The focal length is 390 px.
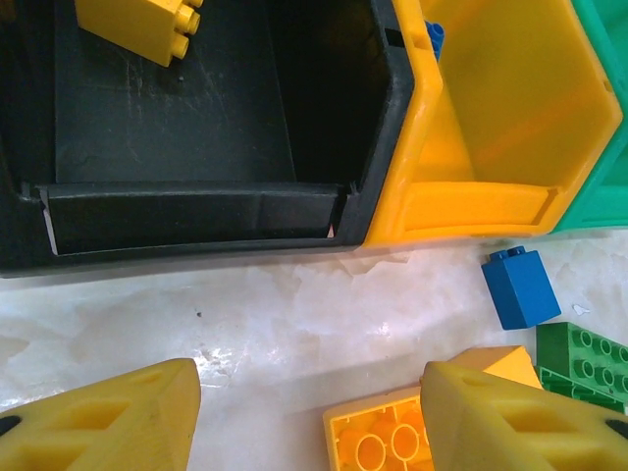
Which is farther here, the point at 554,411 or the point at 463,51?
the point at 463,51

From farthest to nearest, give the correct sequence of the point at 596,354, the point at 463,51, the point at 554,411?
the point at 463,51
the point at 596,354
the point at 554,411

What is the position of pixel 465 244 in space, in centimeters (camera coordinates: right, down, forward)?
(9.1, 0.4, 22.2)

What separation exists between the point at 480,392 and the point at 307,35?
0.505 feet

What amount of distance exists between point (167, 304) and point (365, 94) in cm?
10.6

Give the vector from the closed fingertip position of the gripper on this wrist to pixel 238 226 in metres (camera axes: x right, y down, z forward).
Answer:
(-0.024, -0.038, 0.037)

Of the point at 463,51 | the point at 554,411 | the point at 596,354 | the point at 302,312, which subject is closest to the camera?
the point at 554,411

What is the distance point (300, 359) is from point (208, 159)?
0.312ft

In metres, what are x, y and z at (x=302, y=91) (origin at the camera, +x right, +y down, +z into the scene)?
(-0.002, -0.067, 0.175)

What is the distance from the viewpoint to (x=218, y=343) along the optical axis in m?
0.151

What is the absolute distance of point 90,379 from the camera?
0.429ft

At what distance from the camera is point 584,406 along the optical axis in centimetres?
6.8

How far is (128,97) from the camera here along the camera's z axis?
0.162m

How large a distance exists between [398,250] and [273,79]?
10.9cm

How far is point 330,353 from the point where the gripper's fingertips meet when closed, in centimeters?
7.7

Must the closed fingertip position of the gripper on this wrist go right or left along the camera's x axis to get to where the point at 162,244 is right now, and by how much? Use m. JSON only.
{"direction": "left", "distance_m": 0.047}

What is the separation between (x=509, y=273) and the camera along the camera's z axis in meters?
0.208

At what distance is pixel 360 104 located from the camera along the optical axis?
134 millimetres

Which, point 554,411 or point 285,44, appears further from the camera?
point 285,44

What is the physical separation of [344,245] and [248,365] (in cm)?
6.1

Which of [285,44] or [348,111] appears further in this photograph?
[285,44]

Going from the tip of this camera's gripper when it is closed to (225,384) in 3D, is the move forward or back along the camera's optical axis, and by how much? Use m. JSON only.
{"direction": "forward", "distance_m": 0.054}

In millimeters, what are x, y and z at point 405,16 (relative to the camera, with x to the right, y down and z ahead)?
(33, -75, 129)

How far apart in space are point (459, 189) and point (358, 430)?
0.346ft

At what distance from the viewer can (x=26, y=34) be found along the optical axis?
0.116 m

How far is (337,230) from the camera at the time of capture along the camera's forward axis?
144mm

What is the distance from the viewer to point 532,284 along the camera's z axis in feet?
0.697
